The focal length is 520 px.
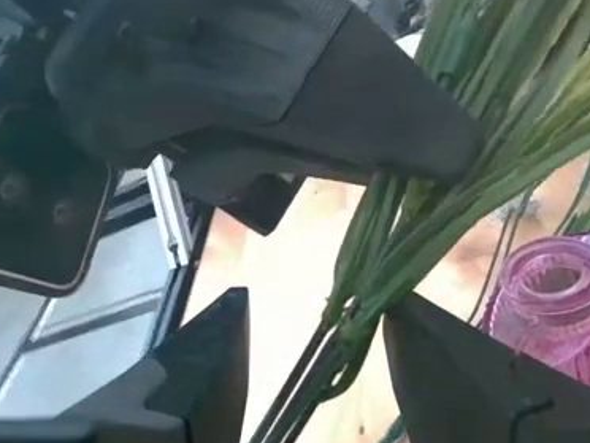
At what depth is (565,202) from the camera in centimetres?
30.2

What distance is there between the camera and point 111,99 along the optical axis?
0.105m

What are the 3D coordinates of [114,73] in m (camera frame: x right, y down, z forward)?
(-0.036, -0.030, 0.102)

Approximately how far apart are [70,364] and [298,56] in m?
1.963

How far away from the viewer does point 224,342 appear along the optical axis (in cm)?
7.5

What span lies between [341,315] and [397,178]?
0.096 ft

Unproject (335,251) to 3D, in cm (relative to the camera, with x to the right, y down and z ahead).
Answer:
(2.8, 2.1, 36.4)

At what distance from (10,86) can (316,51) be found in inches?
3.05

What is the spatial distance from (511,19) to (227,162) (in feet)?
0.238

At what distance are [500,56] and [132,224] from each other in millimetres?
495

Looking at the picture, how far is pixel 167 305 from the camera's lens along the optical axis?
1.325ft

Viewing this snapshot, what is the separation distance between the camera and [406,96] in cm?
9.6

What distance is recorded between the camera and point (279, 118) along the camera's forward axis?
10.0cm

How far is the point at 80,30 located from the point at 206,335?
64 millimetres

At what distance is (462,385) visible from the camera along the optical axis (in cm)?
7.2

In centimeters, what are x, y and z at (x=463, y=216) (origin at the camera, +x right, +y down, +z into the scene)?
(3.1, -0.1, 9.6)

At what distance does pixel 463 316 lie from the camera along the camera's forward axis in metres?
0.274

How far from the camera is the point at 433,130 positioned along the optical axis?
0.313 feet

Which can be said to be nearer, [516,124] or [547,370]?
[547,370]

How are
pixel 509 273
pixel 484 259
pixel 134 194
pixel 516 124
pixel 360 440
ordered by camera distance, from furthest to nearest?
pixel 134 194, pixel 484 259, pixel 360 440, pixel 509 273, pixel 516 124

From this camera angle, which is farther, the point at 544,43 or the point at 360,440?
the point at 360,440

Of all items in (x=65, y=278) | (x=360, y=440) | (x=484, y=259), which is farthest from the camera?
(x=484, y=259)
